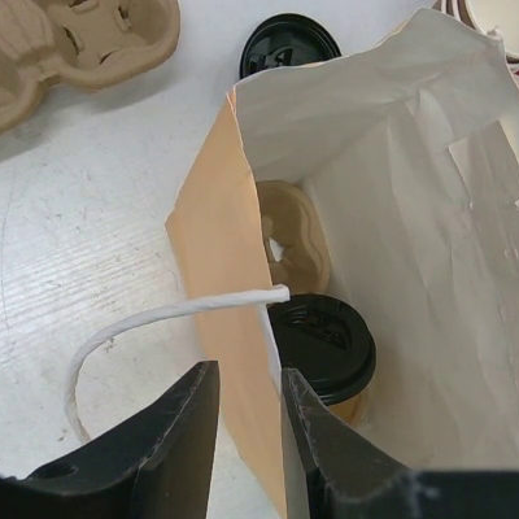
To bring the tool in line with the takeout coffee at [327, 348], nudge it right.
Measured left/right from the fingertips, the pulp carrier at [8, 52] sits 16.8cm left.
Projected onto the approach axis, the distance from the fingertips to the pulp carrier at [8, 52] comes to 26.2cm.
Along the tool axis, the takeout coffee at [327, 348] sits beyond the tool tip by 11.9cm.
